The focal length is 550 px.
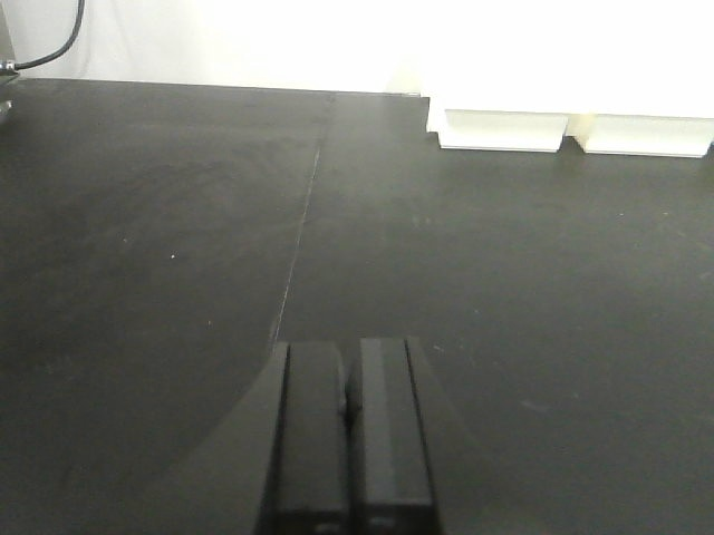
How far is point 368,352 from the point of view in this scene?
0.103 metres

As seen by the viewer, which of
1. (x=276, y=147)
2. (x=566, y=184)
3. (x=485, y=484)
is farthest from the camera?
(x=276, y=147)

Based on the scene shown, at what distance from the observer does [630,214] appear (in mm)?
496

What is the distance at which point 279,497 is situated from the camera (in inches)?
2.88

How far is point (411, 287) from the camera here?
39.8 centimetres

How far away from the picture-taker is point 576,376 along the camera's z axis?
12.88 inches

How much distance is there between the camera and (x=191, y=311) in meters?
0.370

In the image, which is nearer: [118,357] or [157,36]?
[118,357]

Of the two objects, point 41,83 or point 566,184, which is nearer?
point 566,184

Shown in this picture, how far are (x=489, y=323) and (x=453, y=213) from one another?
0.151m

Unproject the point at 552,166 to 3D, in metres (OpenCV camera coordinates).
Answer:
(0.220, -0.082, 0.581)

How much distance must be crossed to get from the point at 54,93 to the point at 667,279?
0.753 m

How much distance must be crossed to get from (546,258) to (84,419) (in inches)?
13.30

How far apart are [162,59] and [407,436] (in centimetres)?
80.9

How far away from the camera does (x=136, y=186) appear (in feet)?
1.718

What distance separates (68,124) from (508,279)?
1.770 feet

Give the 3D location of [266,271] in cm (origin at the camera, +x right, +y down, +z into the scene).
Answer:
(-5.8, 2.1, 41.1)

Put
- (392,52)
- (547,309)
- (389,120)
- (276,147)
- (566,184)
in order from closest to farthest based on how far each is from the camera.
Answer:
(547,309) < (566,184) < (276,147) < (389,120) < (392,52)

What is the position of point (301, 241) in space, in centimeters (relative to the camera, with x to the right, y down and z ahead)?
(-3.4, -0.2, 44.9)

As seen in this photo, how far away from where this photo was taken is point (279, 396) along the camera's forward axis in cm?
9.2

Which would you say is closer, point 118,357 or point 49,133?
point 118,357

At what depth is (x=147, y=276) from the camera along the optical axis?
1.318 ft
